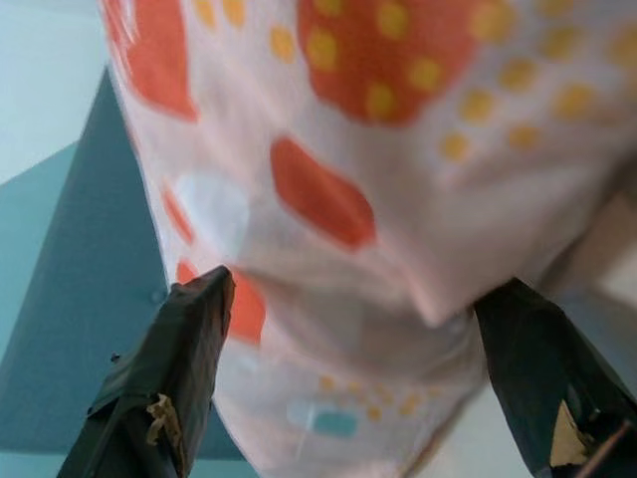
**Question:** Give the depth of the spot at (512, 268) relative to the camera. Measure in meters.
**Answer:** roughly 0.084 meters

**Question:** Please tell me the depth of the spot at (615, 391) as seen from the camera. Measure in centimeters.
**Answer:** roughly 6.3 centimeters

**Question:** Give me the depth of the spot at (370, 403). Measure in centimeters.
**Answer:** roughly 12.9 centimeters

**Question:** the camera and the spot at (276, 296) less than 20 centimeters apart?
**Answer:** yes

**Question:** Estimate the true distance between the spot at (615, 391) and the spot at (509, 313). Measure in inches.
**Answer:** roughly 0.9 inches

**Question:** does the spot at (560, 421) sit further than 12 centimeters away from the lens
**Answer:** no

